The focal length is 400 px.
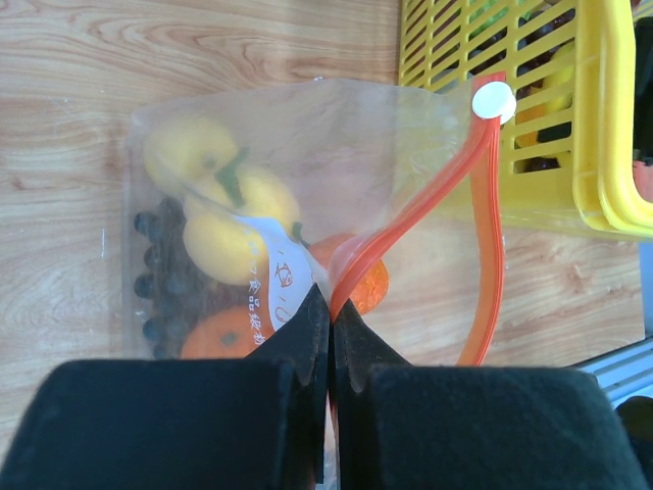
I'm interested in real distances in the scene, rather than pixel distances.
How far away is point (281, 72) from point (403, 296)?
24.7 centimetres

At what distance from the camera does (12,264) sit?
274mm

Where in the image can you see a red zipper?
[411,207]

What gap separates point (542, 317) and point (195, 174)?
0.452 m

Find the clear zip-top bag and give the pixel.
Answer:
(337, 133)

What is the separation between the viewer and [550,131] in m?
0.223

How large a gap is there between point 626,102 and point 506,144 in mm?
76

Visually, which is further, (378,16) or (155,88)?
(378,16)

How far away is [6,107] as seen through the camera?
273mm

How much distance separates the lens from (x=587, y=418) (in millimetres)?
32

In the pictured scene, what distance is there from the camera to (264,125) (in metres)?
0.353

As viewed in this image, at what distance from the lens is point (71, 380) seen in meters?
0.034

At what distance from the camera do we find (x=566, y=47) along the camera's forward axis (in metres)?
0.210

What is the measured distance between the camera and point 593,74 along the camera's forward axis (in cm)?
19.1

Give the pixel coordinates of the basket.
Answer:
(612,123)

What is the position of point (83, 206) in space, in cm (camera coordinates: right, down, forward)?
(-18.5, -3.1, 29.2)

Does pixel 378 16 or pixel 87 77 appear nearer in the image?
pixel 87 77

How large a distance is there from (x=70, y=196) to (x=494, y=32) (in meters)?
0.321

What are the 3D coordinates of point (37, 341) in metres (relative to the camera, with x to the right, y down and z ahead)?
(-0.210, 0.066, 0.279)

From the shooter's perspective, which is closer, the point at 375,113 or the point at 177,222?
the point at 177,222
